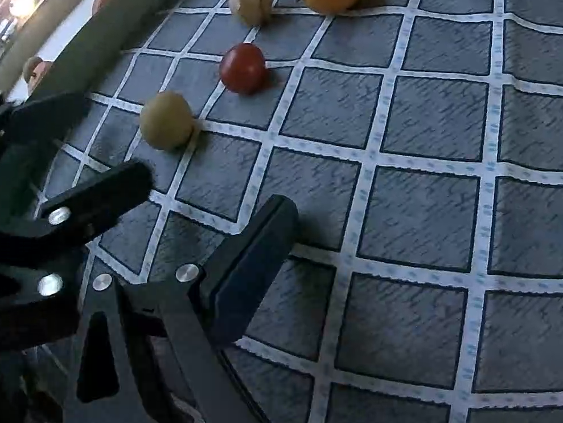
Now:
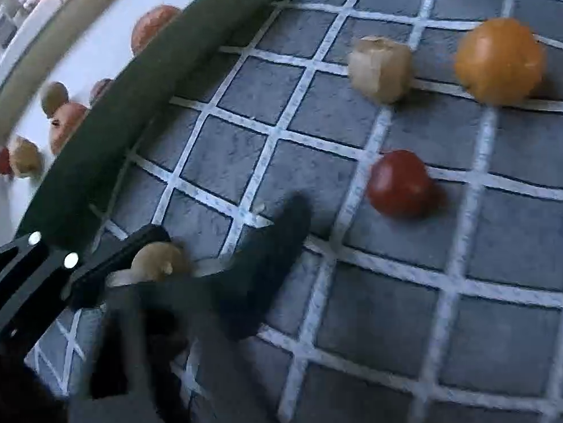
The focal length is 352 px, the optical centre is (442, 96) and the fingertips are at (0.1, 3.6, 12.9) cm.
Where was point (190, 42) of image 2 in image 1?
[134, 7]
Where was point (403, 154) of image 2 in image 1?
[246, 46]
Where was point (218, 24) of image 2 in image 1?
out of view
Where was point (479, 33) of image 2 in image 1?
out of view
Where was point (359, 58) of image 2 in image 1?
out of view
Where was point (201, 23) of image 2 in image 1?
out of view
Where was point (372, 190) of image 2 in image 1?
[221, 73]
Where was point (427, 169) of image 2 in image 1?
[268, 60]
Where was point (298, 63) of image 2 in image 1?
[204, 11]
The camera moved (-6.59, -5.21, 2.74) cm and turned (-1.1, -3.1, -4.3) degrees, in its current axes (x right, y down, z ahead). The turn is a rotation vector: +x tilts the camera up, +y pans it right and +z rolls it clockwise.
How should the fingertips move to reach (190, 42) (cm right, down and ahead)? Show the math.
Match in image 1: (134, 7)
Lens distortion: too large to triangulate
Depth ≈ 14.9 cm
Right of the camera ≈ -13.2 cm
Down from the camera ≈ -2.9 cm
From the fingertips = (right, down, depth) - fingertips = (-13.2, -2.9, 14.9) - (0.1, 3.6, 12.9) = (-13.3, -6.5, 2.0) cm
Would the fingertips close on that exact spot? no
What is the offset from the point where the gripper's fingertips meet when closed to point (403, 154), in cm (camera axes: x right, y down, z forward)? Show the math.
Match in image 1: (246, 46)
Lens distortion: too large to triangulate
Depth ≈ 11.7 cm
Right of the camera = (x - centre x) · depth / focal length = (403 - 442) · 11.7 / 352 = -1.3 cm
Down from the camera = (y - centre y) · depth / focal length = (154 - 96) · 11.7 / 352 = 1.9 cm
From the fingertips = (right, down, depth) - fingertips = (-1.3, 1.9, 11.7) - (0.1, 3.6, 12.9) = (-1.4, -1.7, -1.2) cm
Would the fingertips close on that exact spot? no
